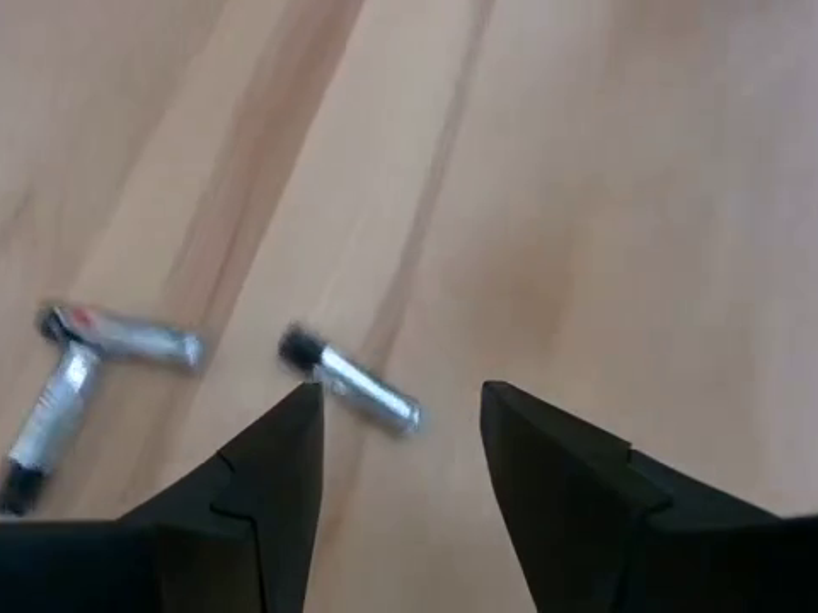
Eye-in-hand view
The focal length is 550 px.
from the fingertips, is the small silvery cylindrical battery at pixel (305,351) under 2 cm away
no
